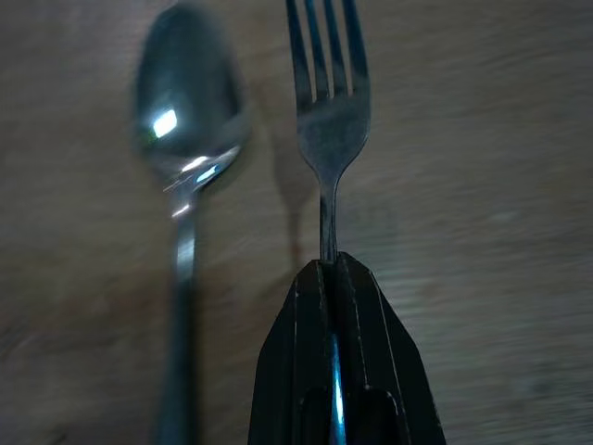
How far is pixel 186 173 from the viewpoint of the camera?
0.139 m

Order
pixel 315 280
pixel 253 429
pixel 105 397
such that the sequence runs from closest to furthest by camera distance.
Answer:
pixel 253 429
pixel 315 280
pixel 105 397

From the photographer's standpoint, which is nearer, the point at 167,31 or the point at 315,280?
the point at 315,280

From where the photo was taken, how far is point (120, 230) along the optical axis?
0.443 ft

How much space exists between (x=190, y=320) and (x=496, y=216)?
0.117m

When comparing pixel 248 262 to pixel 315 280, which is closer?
pixel 315 280

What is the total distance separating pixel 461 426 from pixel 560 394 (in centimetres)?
3.6

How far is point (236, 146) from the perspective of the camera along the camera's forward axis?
14.3 centimetres

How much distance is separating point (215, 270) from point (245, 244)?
1.4 cm

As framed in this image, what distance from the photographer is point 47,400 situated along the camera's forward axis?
0.394 feet

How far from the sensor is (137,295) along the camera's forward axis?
0.130 m

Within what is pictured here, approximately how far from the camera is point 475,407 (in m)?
0.124

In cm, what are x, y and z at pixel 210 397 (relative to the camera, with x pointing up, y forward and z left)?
(-5.6, 12.1, 3.0)

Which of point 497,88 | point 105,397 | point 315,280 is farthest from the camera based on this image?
point 497,88

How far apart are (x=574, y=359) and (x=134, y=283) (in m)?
0.153

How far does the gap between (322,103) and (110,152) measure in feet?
0.273

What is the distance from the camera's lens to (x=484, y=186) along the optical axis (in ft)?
0.479

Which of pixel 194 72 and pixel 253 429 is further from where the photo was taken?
pixel 194 72

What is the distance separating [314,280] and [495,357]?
0.079 metres

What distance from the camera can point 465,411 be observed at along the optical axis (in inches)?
4.86

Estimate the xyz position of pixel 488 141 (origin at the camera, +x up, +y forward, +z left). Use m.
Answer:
(0.032, 0.151, -0.074)

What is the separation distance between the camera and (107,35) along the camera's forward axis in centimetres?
15.3

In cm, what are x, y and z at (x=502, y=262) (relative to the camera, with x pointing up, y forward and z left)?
(-1.5, 13.8, -7.2)
